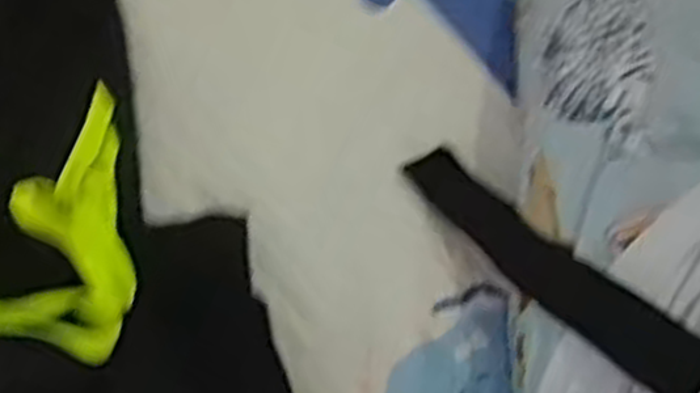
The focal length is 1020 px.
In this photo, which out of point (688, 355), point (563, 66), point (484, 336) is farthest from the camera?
point (484, 336)

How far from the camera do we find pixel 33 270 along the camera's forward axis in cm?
57.3

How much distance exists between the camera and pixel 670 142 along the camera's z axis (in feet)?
1.643

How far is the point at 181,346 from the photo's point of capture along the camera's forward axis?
62.0cm

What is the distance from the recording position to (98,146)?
623 mm

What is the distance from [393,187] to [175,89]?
15.2cm

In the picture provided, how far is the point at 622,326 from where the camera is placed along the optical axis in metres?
0.457

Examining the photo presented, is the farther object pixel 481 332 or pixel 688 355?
pixel 481 332

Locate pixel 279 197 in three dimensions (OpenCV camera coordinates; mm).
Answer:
(-44, 0, 642)

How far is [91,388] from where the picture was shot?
60.0cm

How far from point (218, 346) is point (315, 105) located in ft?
0.533

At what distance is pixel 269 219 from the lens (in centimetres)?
64.0

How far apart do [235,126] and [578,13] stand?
0.226 metres

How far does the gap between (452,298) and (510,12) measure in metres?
0.181

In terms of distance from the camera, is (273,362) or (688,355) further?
(273,362)

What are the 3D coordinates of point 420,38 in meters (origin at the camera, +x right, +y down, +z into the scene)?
(0.044, -0.100, 0.648)

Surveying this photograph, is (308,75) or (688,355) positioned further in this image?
(308,75)

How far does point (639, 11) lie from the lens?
1.678 ft

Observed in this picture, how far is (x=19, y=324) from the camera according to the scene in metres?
0.542

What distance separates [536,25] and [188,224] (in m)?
0.240

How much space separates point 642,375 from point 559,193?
11.2 cm

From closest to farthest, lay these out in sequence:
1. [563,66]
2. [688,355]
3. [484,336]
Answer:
[688,355]
[563,66]
[484,336]

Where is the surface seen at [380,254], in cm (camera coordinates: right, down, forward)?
(1.9, 3.6, 63.6)
